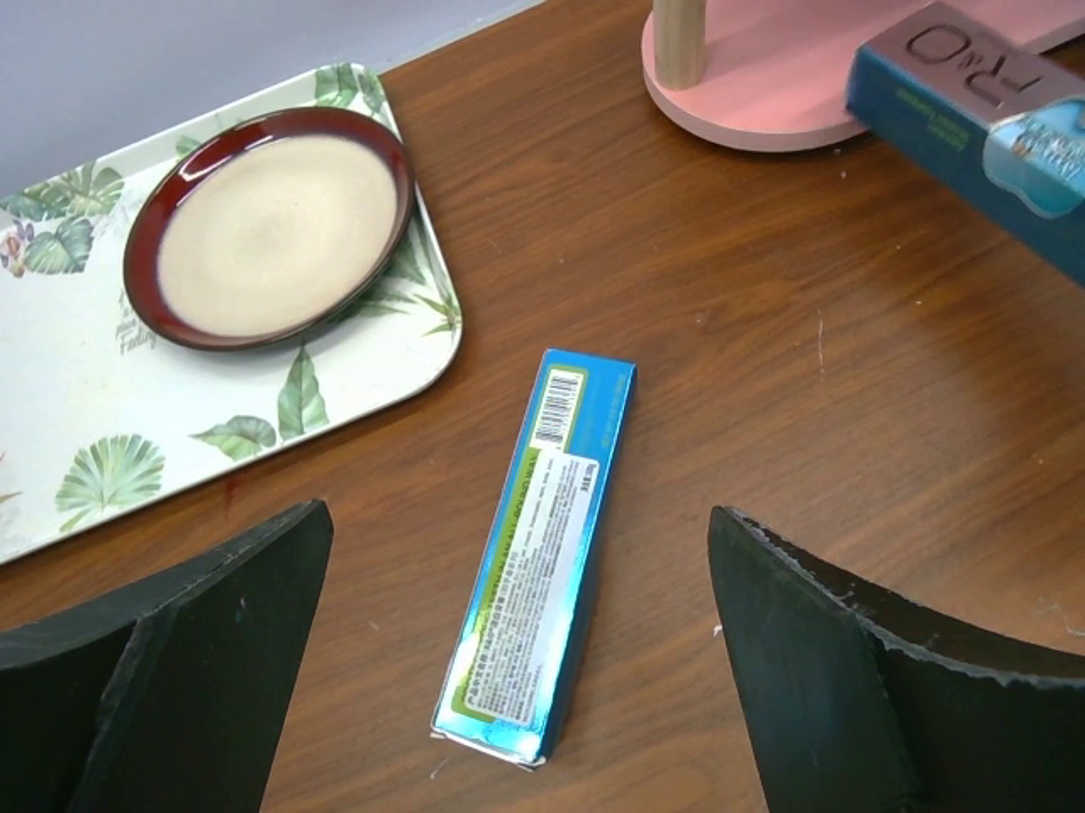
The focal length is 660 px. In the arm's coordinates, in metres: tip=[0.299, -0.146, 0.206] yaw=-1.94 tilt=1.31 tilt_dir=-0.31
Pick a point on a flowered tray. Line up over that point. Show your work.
Flowered tray: at (122, 419)
Going straight down, the gripper lands at: (612, 635)
Error right in the picture ~ -0.303 m
Error up in the picture ~ 0.136 m
Picture right, in the arm's axes = (cos(yaw), sin(yaw)) = (cos(-1.94), sin(-1.94)) = (-0.361, -0.933)
Picture up, in the arm's axes = (-sin(yaw), cos(yaw)) = (0.933, -0.361)
Move = error right * picture right + error up * picture up = -0.303 * (-0.361, -0.933) + 0.136 * (0.933, -0.361) = (0.236, 0.234) m
Goal = tip + move = (0.299, -0.146) + (0.236, 0.234) = (0.535, 0.088) m
Length of the move = sqrt(0.236**2 + 0.234**2) = 0.332 m
Lined up before the move (within 0.02 m)? 0.332 >= 0.02, so no
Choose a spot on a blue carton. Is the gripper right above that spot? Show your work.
Blue carton: at (506, 693)
Going straight down, the gripper lands at: (612, 635)
Error right in the picture ~ -0.041 m
Error up in the picture ~ -0.028 m
Picture right, in the arm's axes = (cos(yaw), sin(yaw)) = (cos(-1.94), sin(-1.94)) = (-0.361, -0.933)
Picture up, in the arm's axes = (-sin(yaw), cos(yaw)) = (0.933, -0.361)
Move = error right * picture right + error up * picture up = -0.041 * (-0.361, -0.933) + (-0.028) * (0.933, -0.361) = (-0.011, 0.048) m
Goal = tip + move = (0.299, -0.146) + (-0.011, 0.048) = (0.288, -0.098) m
Length of the move = sqrt((-0.011)**2 + 0.048**2) = 0.049 m
Lined up (within 0.02 m)? 0.049 >= 0.02, so no
